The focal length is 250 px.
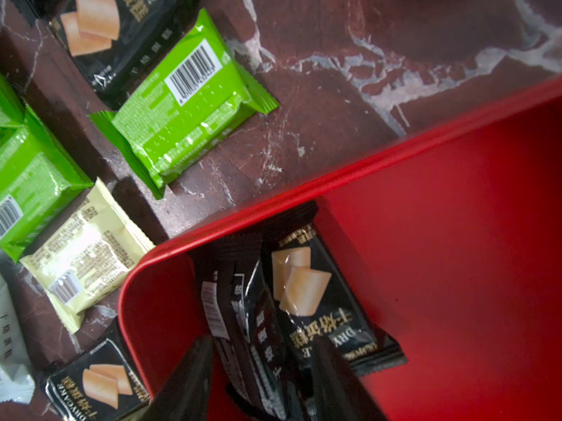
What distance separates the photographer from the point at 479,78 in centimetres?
11.7

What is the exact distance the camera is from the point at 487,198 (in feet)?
0.40

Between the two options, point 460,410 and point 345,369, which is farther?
point 460,410

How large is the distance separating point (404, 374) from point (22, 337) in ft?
0.80

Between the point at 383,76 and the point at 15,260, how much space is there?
23.2 centimetres

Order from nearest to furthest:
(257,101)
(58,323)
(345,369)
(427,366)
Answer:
(345,369), (257,101), (427,366), (58,323)

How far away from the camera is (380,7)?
11.6cm

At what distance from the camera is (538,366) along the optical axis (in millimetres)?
131

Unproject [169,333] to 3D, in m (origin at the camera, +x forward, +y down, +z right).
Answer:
(0.103, 0.049, -0.048)

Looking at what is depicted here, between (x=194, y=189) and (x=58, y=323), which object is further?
(x=58, y=323)

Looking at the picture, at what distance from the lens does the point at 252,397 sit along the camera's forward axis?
11.5 cm

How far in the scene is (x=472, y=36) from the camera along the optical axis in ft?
0.38

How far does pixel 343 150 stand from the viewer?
126 mm

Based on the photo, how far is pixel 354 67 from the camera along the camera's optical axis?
120 millimetres

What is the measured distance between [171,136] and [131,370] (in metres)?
0.13

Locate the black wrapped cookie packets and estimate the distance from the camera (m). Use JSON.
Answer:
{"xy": [245, 295], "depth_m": 0.103}

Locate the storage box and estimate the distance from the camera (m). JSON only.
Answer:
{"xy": [467, 219], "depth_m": 0.124}

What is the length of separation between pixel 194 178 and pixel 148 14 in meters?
0.07

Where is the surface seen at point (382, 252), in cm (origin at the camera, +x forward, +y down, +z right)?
(12.9, 1.9, 5.0)
